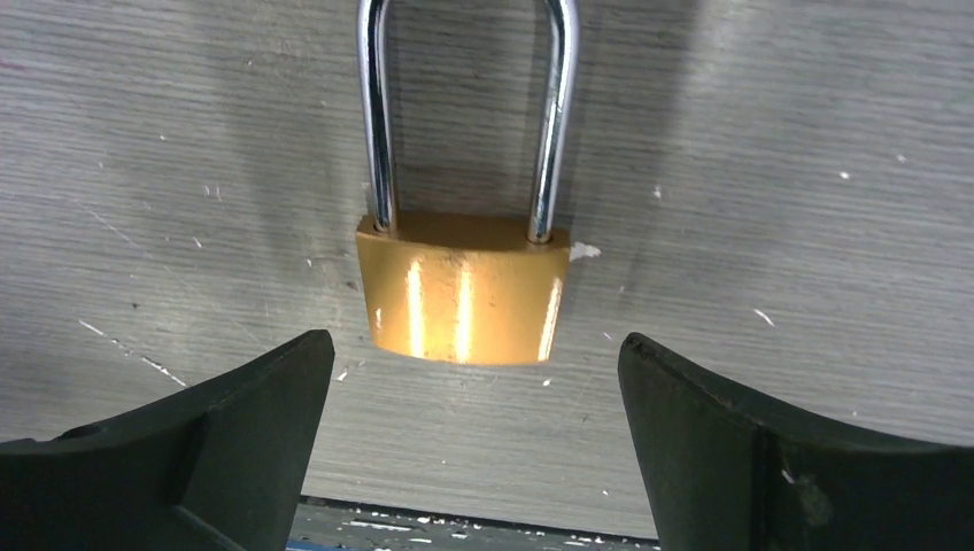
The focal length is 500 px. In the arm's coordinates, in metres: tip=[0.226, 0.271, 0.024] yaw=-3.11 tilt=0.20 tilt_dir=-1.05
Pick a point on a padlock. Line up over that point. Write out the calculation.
Padlock: at (464, 274)
Spot straight below the gripper: (470, 341)
Gap right in the image ≈ -0.002 m
Gap up in the image ≈ 0.023 m
Image right, in the arm's axes = (cos(yaw), sin(yaw)) = (cos(-3.11), sin(-3.11)) = (-1.000, -0.032)
Image up, in the arm's axes = (-sin(yaw), cos(yaw)) = (0.032, -1.000)
Move = gap right × image right + gap up × image up = -0.002 × (-1.000, -0.032) + 0.023 × (0.032, -1.000) = (0.003, -0.023) m
New position = tip + move = (0.226, 0.271) + (0.003, -0.023) = (0.229, 0.248) m
Length of the move = √(0.003² + (-0.023)²) = 0.023 m
Lined up to begin with (within 0.02 m)? 0.023 ≥ 0.02, so no
